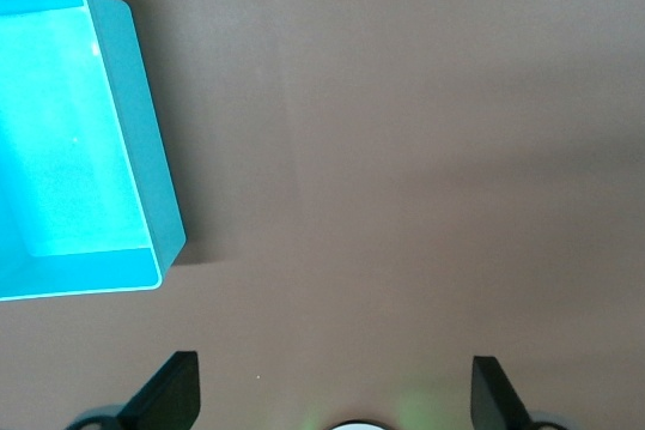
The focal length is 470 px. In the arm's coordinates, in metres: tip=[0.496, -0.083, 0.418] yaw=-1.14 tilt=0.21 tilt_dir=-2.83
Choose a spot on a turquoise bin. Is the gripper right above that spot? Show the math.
Turquoise bin: pixel (145, 188)
Spot straight below the gripper: (364, 155)
Offset right in the image ≈ -0.241 m
Offset up in the image ≈ -0.018 m
Image right, in the arm's axes = (cos(yaw), sin(yaw)) = (cos(-1.14), sin(-1.14)) = (0.418, -0.909)
Image up, in the arm's axes = (-sin(yaw), cos(yaw)) = (0.909, 0.418)
Move = offset right · image right + offset up · image up = -0.241 · (0.418, -0.909) + (-0.018) · (0.909, 0.418) = (-0.117, 0.212) m
Goal = tip + move = (0.496, -0.083) + (-0.117, 0.212) = (0.379, 0.129) m
Length of the move = √((-0.117)² + 0.212²) = 0.242 m
Lined up (within 0.02 m)? 0.242 ≥ 0.02, so no
